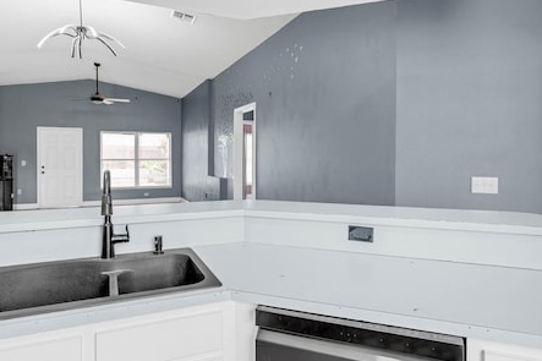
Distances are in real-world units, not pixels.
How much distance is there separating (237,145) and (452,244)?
16.5 feet

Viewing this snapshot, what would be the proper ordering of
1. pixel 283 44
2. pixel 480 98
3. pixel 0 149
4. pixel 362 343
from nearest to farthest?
pixel 362 343 → pixel 480 98 → pixel 283 44 → pixel 0 149

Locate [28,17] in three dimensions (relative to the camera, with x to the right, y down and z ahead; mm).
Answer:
(-3122, -2102, 5035)

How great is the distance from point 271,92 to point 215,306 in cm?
373

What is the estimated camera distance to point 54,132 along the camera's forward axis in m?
10.1

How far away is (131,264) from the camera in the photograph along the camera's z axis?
5.49 feet

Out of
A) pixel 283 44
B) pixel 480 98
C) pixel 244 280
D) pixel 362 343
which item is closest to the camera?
pixel 362 343

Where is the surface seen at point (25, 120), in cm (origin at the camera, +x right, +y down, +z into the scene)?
(-606, -149, 977)

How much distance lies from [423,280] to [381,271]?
0.16 m

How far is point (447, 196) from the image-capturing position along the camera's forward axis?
278 cm

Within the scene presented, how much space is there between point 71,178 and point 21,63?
11.3ft

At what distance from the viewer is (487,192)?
106 inches

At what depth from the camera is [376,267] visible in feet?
5.21

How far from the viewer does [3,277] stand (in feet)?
4.97

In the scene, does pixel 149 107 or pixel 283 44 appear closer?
pixel 283 44

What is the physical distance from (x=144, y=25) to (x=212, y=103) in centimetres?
300

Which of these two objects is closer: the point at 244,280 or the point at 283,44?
the point at 244,280

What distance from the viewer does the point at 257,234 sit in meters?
1.99

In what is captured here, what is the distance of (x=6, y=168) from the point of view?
8.99 m

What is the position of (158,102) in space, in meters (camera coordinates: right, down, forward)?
(-3.13, -2.19, 10.98)

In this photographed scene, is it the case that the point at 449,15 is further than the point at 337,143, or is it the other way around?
the point at 337,143

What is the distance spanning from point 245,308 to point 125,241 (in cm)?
68

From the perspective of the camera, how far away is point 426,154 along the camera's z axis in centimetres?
279
